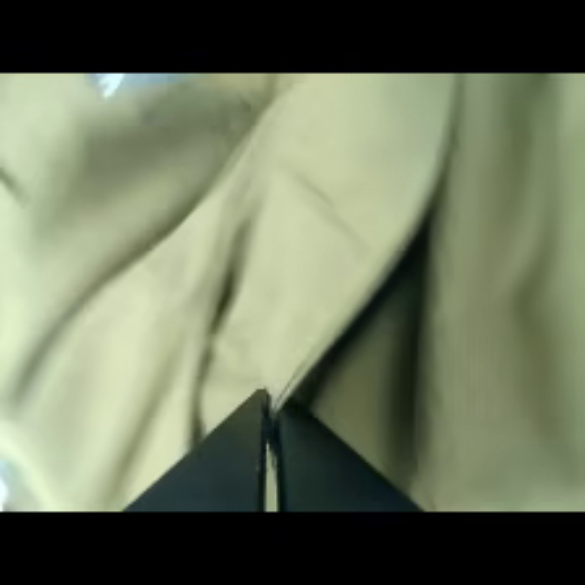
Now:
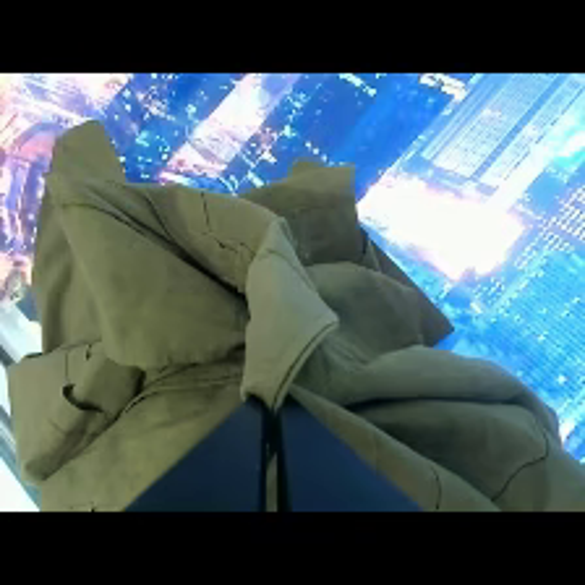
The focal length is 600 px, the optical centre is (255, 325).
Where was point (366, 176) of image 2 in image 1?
out of view
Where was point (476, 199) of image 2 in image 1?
out of view
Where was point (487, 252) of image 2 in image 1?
out of view
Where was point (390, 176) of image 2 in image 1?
out of view
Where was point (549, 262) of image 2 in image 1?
out of view
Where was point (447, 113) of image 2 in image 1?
out of view
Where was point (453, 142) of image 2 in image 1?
out of view
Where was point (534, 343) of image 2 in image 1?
out of view
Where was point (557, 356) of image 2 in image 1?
out of view
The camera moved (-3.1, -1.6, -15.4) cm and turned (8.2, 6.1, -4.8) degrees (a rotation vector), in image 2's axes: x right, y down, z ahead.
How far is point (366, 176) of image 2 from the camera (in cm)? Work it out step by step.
Same point in image 1: out of view, so can't triangulate
Depth ≈ 59.2 cm
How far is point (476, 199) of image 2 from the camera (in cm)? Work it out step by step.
Same point in image 1: out of view, so can't triangulate
Depth ≈ 55.3 cm
